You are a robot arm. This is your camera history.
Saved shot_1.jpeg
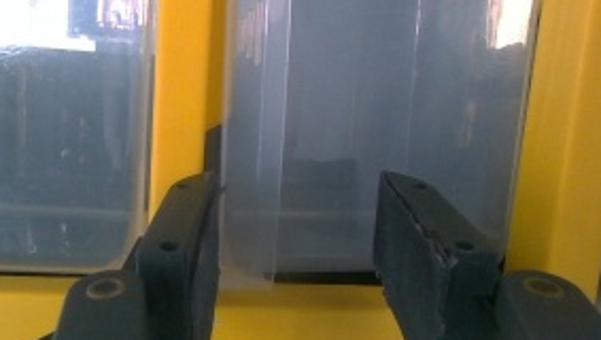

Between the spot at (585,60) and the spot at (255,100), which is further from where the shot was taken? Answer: spot at (585,60)
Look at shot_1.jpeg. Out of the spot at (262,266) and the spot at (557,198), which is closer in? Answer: spot at (262,266)
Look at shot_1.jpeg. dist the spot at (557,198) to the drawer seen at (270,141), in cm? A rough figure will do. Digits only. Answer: 7
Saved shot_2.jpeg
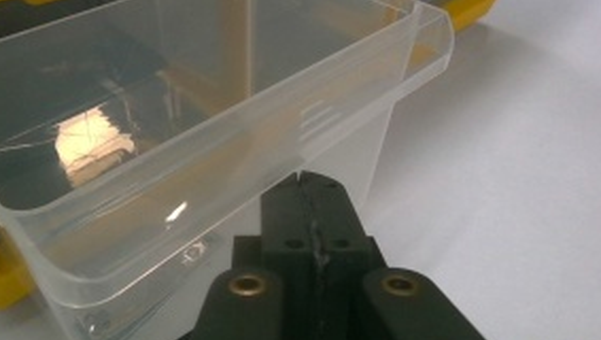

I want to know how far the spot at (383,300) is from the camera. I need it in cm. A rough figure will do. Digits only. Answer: 7
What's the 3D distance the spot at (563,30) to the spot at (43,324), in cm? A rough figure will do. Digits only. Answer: 41
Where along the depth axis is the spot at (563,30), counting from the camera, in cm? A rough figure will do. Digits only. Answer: 38
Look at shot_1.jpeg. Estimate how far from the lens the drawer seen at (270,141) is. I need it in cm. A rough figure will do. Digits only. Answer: 9
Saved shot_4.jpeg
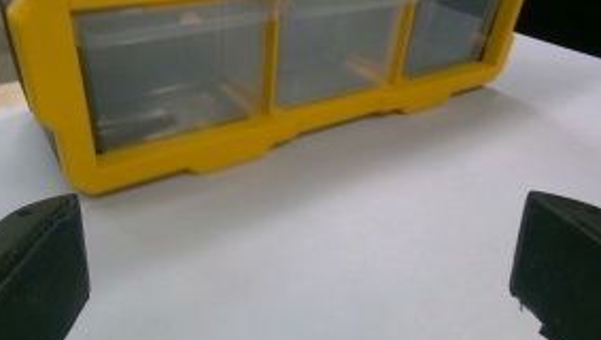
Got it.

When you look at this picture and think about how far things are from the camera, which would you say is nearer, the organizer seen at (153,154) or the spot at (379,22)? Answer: organizer seen at (153,154)
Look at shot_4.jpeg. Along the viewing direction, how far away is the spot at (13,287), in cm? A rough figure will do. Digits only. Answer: 6
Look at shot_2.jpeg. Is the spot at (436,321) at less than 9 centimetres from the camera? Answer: yes
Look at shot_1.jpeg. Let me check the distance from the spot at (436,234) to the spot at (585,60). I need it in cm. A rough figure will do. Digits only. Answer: 7
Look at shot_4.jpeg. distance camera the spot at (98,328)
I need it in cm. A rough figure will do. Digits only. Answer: 19
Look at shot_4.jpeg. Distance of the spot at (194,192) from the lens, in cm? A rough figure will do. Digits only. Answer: 28
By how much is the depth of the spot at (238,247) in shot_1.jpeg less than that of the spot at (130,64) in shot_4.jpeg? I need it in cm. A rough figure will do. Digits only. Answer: 15
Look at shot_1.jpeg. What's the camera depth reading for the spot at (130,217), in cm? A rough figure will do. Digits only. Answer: 9
